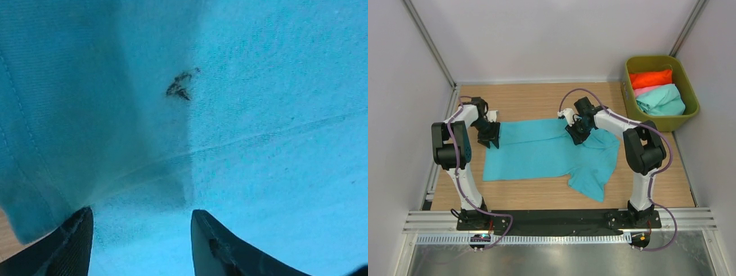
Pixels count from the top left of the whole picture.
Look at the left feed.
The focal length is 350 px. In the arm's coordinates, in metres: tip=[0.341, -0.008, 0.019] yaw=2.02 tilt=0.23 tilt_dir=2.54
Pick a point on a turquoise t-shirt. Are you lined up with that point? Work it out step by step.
Turquoise t-shirt: at (268, 132)
Where the gripper would land: (141, 202)
Offset right in the picture ~ 0.051 m
Offset up in the picture ~ 0.032 m
Picture right, in the arm's axes = (cos(yaw), sin(yaw)) = (cos(2.02), sin(2.02)) = (-0.434, 0.901)
Picture up, in the arm's axes = (-sin(yaw), cos(yaw)) = (-0.901, -0.434)
Move = offset right * picture right + offset up * picture up = 0.051 * (-0.434, 0.901) + 0.032 * (-0.901, -0.434) = (-0.051, 0.032) m
Goal = tip + move = (0.341, -0.008) + (-0.051, 0.032) = (0.290, 0.024) m
Length of the move = sqrt((-0.051)**2 + 0.032**2) = 0.060 m
Lined up (within 0.02 m)? 0.060 >= 0.02, so no
